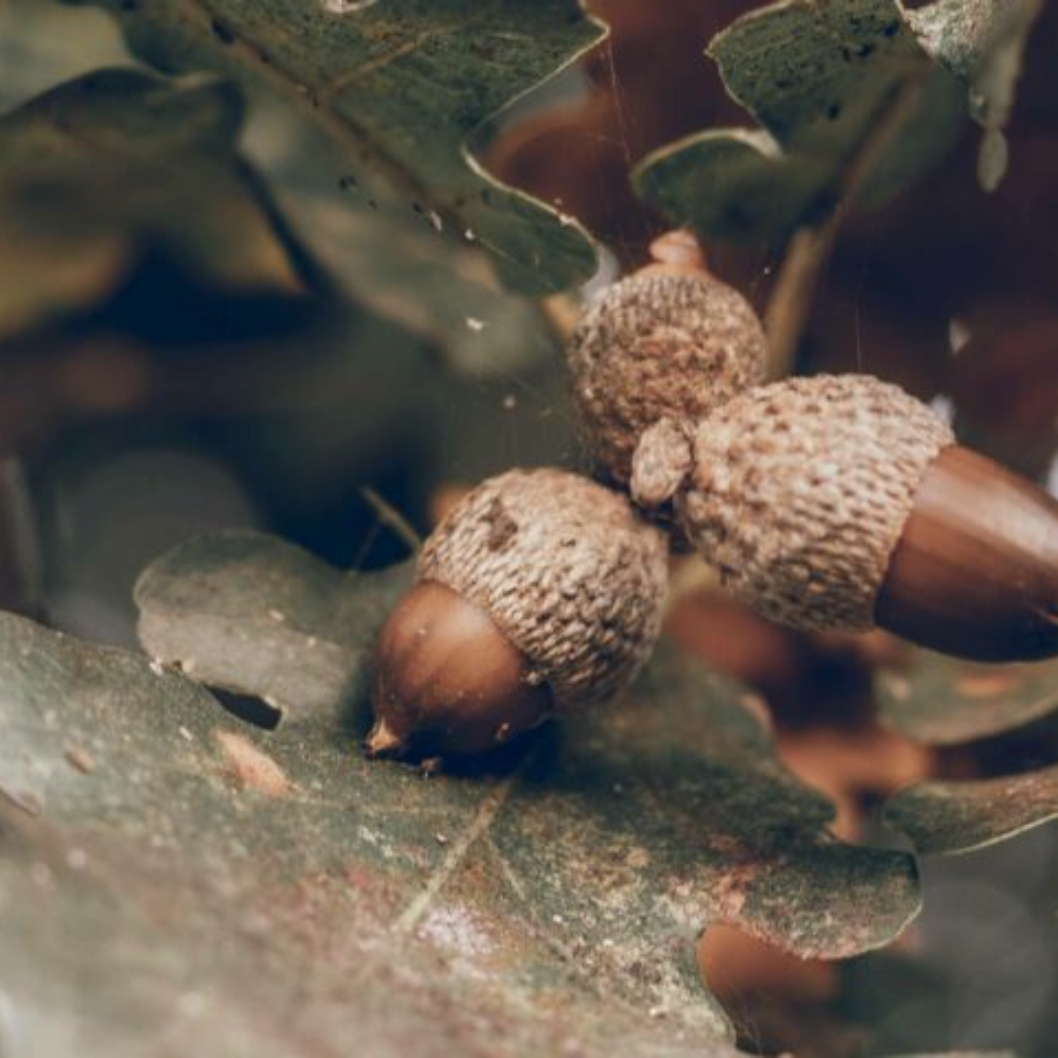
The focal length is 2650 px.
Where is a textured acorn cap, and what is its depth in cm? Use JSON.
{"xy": [810, 492], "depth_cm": 15.1}
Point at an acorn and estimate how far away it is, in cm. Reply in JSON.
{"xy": [880, 525], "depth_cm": 15.0}
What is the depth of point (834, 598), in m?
0.153
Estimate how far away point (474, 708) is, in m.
0.150
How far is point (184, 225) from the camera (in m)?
0.207
